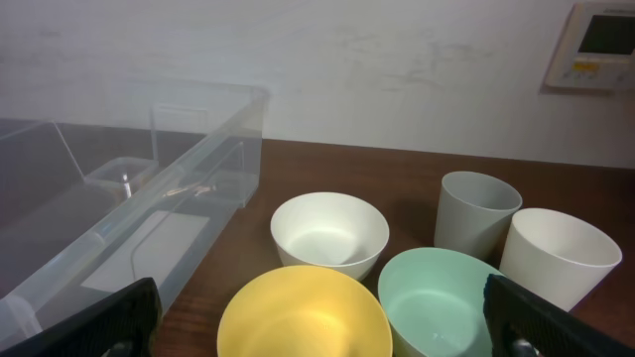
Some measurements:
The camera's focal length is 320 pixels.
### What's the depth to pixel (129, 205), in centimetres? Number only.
18.8

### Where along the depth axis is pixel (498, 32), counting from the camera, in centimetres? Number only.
50.3

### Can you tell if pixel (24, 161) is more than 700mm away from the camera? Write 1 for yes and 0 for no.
0

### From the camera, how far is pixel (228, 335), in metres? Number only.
0.224

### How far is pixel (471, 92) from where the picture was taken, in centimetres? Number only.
55.2

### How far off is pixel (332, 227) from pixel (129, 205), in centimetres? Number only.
23.7

